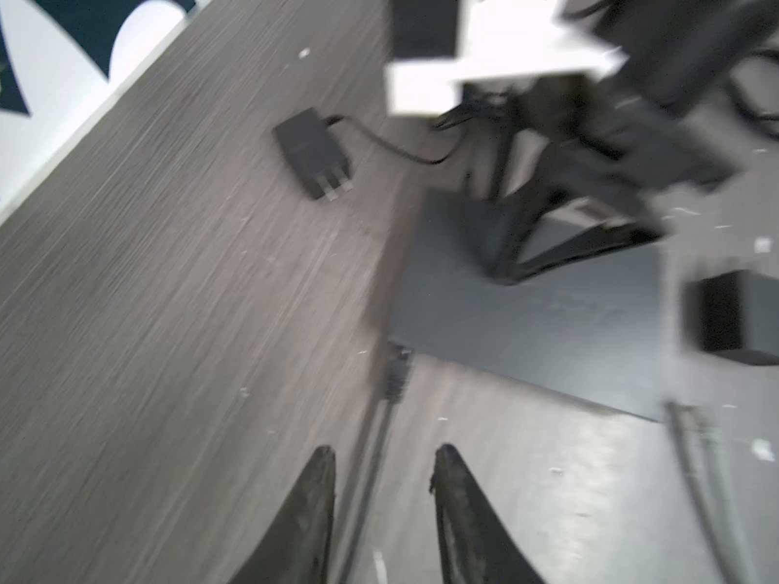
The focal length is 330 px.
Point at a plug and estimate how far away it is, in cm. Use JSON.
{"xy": [314, 155], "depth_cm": 22.8}
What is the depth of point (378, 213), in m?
0.244
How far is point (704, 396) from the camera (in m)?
0.212
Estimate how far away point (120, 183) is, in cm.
25.0
